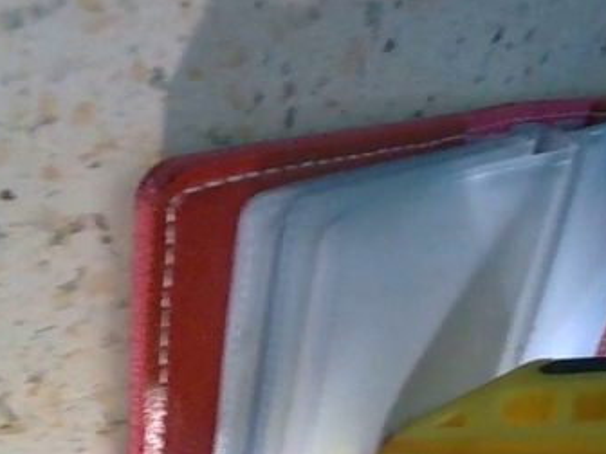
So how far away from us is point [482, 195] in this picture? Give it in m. Roughly 0.120 meters from the viewpoint.
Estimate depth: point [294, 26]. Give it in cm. Approximately 8.9 centimeters.
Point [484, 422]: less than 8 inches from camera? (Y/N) Y
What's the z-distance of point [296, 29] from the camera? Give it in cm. It's roughly 8.9 centimeters from the lens.
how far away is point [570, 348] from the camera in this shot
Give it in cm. It's about 17.7 centimeters away.
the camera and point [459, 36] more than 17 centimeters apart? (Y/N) N
